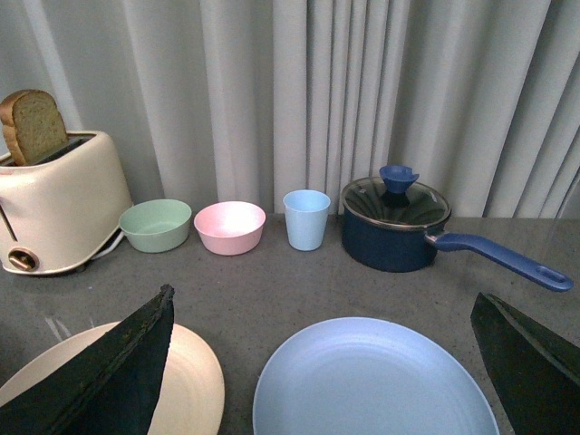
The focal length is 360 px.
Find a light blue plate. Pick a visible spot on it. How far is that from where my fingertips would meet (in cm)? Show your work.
Where the fingertips would meet: at (318, 303), depth ~ 10.0 cm
Light blue plate: at (376, 385), depth ~ 38.2 cm
Forward = object depth - fingertip depth = 38.2 - 10.0 = 28.2 cm
Right of the fingertips ~ 8.4 cm
Down from the fingertips ~ 15.2 cm
Total distance = sqrt(forward**2 + right**2 + down**2) = sqrt(28.2**2 + 8.4**2 + 15.2**2) = 33.1 cm
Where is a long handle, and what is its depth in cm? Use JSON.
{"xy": [503, 256], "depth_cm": 44.2}
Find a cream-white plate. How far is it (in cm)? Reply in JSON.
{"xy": [186, 381], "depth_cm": 37.5}
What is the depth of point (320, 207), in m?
0.615
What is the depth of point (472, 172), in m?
0.671
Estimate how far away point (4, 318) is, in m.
0.472
